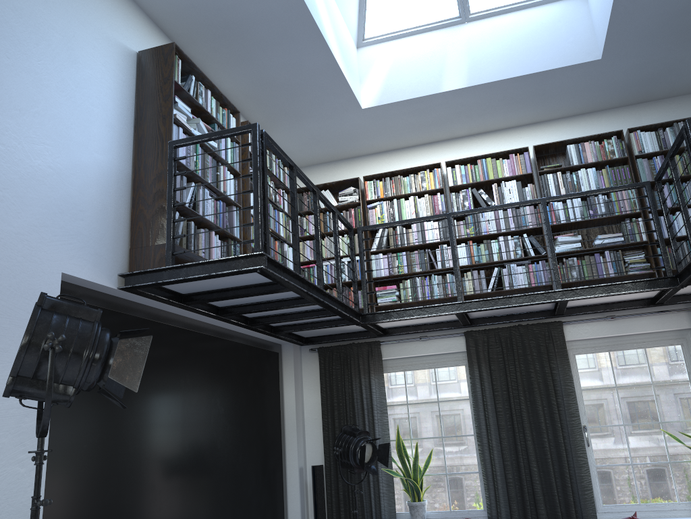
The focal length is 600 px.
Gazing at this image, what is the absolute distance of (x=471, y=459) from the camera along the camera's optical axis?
19.2 ft

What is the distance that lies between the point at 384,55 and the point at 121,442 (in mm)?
4261

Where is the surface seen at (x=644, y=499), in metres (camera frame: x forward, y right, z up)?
(5.35, 2.68, -2.36)

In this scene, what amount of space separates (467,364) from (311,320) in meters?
1.74

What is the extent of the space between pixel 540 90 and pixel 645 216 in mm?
1571

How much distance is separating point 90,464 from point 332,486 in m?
3.10

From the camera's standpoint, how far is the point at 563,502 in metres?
5.31

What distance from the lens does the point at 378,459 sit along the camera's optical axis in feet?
17.3

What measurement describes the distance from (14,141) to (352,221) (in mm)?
3900

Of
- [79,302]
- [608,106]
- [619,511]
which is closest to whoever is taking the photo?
[79,302]

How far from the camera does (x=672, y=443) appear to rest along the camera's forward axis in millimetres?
5409

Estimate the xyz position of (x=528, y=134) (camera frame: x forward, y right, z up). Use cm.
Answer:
(645, 197, 108)

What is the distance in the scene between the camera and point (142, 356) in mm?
2213

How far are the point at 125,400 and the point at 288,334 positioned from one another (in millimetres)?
2489

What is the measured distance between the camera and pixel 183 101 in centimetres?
430

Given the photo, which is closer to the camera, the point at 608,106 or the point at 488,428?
the point at 488,428

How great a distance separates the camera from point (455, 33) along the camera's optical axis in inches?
230

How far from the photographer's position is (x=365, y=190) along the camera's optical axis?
6513mm

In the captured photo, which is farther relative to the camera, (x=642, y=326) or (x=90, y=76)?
(x=642, y=326)

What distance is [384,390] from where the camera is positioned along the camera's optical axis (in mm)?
6065

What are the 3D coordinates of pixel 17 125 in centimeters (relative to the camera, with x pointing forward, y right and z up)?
(301, -165, 55)

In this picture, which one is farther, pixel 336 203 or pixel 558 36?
pixel 336 203

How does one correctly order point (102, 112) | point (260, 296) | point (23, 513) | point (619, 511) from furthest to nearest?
1. point (619, 511)
2. point (260, 296)
3. point (102, 112)
4. point (23, 513)
